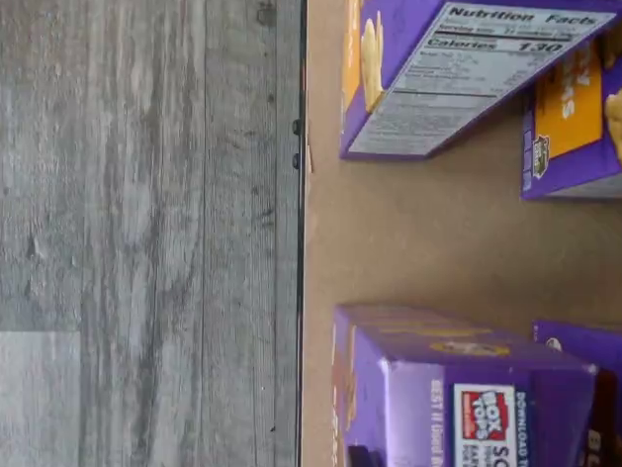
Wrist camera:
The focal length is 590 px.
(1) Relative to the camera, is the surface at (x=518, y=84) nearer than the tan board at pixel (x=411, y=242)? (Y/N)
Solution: Y
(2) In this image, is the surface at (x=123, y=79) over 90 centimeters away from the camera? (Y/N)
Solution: N
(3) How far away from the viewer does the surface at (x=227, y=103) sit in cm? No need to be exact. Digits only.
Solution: 40
